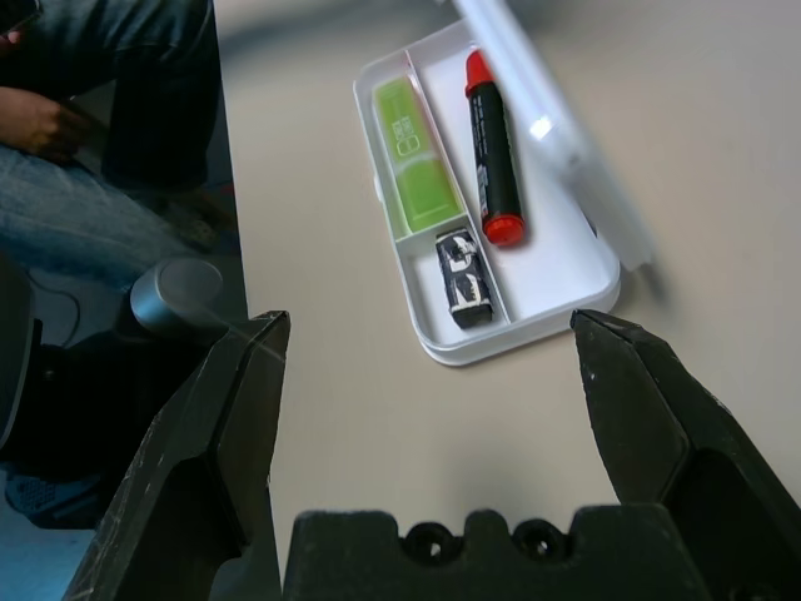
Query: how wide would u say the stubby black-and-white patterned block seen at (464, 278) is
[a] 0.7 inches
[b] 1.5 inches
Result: a
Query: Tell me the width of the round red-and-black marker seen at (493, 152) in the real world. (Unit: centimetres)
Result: 1.7 centimetres.
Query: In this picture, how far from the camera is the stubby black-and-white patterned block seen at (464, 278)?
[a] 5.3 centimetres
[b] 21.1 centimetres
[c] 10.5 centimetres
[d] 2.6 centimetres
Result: b
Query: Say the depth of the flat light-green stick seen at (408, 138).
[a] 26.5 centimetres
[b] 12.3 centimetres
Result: a
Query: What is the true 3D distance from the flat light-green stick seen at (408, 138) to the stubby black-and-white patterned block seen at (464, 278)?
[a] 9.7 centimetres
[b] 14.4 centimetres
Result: a
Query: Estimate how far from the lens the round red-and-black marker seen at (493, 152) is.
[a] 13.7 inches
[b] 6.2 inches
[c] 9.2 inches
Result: c
